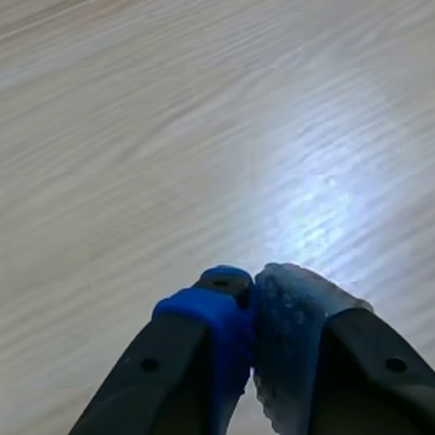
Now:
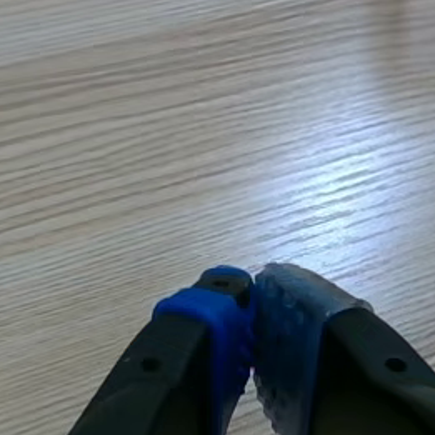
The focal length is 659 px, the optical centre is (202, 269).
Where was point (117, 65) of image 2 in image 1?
hidden
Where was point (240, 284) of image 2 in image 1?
on the gripper
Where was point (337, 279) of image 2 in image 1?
out of view
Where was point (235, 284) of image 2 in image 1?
on the gripper
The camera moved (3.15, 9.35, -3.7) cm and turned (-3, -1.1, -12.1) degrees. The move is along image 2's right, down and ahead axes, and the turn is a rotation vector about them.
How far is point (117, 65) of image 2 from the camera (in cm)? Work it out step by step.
In image 1: hidden, so can't triangulate
Estimated depth ≈ 23.9 cm
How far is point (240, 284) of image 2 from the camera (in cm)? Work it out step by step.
In image 1: it moves with the camera, so can't triangulate
Estimated depth ≈ 11.6 cm
